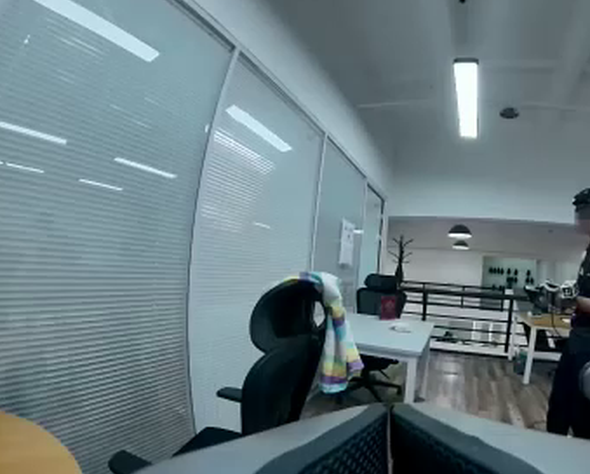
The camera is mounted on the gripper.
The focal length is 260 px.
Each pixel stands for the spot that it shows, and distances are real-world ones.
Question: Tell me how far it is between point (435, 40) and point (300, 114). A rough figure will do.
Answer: approx 1.6 metres

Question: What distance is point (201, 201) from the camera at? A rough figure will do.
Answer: Estimated at 1.3 metres.

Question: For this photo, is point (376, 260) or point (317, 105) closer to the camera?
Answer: Point (317, 105), by the look of it.

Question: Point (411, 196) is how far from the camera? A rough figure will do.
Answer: 3.8 metres.

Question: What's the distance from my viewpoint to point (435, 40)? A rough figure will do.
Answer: Depth: 2.1 metres.

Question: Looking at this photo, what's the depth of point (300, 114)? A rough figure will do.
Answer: 2.0 metres from the camera.

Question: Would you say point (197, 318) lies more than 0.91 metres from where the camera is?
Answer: Yes.

